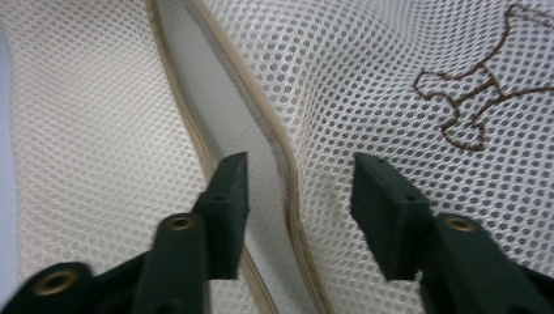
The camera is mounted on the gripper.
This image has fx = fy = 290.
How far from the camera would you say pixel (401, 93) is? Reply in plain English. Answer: Its depth is about 0.122 metres.
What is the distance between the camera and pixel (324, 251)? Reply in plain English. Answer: Close to 0.121 metres.
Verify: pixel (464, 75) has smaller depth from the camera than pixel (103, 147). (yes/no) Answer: Yes.
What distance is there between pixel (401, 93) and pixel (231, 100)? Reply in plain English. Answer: Looks like 0.084 metres.
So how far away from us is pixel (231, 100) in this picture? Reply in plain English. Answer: 0.154 metres, roughly.
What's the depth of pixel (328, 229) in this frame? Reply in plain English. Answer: Estimated at 0.122 metres.
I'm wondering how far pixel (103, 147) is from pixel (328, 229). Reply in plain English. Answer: About 0.116 metres apart.
